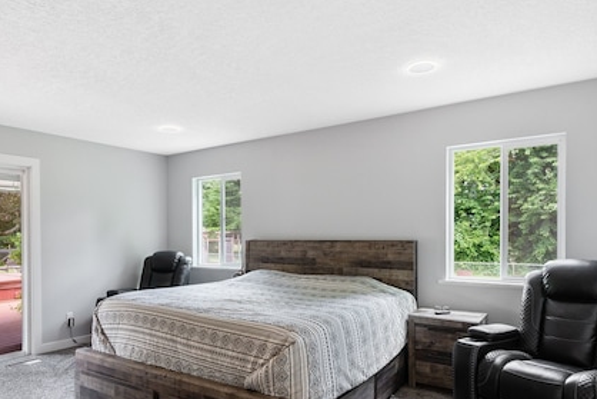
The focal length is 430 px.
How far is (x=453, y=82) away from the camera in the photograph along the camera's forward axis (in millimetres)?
3530

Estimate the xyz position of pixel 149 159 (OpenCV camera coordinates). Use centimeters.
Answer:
(-211, -55, 599)

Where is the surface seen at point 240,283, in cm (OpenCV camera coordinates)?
(-61, 89, 440)

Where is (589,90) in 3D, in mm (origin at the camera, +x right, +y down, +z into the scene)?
(2221, -818, 3547)

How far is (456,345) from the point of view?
2.88 meters

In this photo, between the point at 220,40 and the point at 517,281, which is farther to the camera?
the point at 517,281

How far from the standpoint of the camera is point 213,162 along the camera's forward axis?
18.9 ft

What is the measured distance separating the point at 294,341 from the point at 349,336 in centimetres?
58

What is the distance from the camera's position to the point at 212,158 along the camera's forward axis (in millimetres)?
5775

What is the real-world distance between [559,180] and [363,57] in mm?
1937

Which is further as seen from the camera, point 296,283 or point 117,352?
point 296,283

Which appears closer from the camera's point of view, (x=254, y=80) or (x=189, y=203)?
(x=254, y=80)

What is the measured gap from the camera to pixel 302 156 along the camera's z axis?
4.99 m

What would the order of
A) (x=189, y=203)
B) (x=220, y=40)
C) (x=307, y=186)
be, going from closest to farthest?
1. (x=220, y=40)
2. (x=307, y=186)
3. (x=189, y=203)

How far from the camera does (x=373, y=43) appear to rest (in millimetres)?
2805

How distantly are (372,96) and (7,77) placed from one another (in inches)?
112

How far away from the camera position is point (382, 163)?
4.45 metres

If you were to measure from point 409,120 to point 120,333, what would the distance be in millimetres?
3219

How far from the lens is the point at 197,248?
590cm

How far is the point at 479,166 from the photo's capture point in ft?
13.3

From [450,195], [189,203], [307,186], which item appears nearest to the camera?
[450,195]

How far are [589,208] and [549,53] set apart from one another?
125 cm

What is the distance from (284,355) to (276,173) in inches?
124
